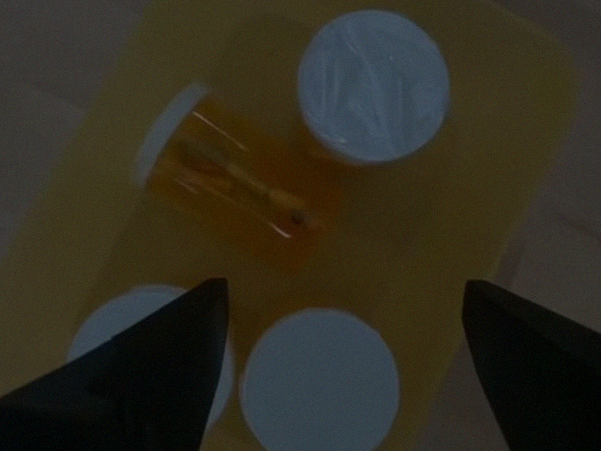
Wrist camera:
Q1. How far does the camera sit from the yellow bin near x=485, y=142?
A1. 20.6 centimeters.

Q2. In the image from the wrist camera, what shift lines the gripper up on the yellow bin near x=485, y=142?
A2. Right 6.6 centimeters and up 1.1 centimeters.

